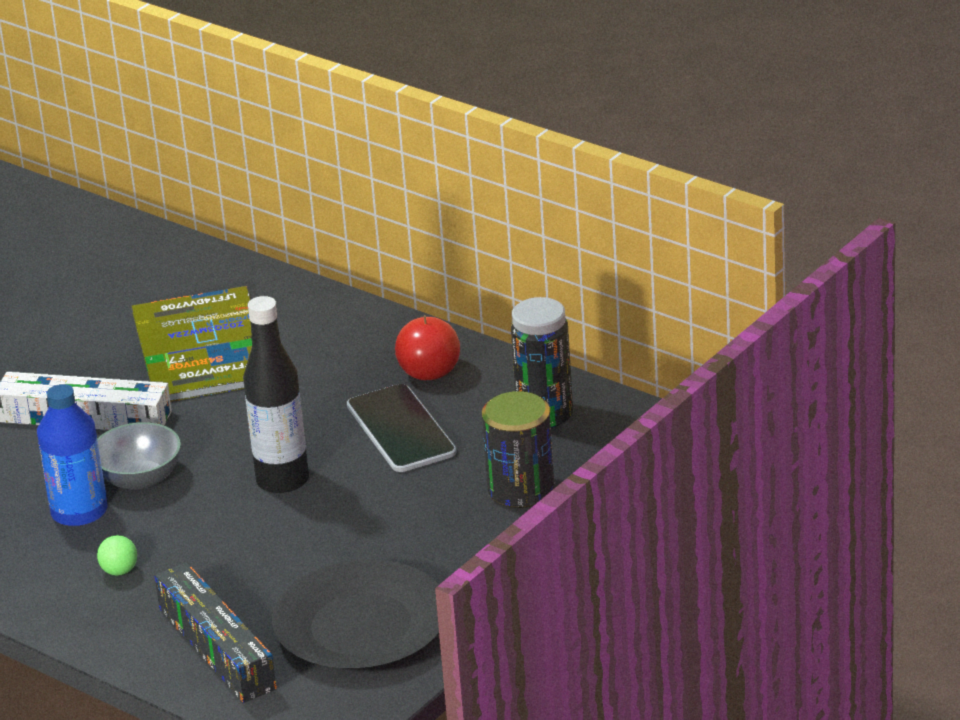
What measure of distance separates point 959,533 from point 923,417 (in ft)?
0.944

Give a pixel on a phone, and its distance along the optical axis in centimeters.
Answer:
(401, 428), 376.8 centimeters

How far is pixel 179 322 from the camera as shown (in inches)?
156.74

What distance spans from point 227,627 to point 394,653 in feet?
0.572

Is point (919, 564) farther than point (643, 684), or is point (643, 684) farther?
point (919, 564)

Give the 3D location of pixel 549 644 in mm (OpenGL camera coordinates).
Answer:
(66, -270, -3146)

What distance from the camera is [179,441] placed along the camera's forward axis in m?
3.718

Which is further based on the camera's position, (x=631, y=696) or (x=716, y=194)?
(x=716, y=194)

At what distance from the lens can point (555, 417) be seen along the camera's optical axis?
3751 mm

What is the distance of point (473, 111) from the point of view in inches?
151.88

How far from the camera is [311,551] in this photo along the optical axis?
3596mm

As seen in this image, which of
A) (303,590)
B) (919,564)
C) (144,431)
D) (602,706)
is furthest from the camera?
(919,564)

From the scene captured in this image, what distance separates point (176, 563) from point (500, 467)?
367mm

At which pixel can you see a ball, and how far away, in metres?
(117, 555), 3.555 metres

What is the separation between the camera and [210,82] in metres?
4.110

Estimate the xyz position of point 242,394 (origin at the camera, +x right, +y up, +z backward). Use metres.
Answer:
(-0.277, -0.040, -3.862)

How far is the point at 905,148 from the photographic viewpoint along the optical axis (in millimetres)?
5492

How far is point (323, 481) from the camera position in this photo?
370.5 cm

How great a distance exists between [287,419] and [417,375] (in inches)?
9.62
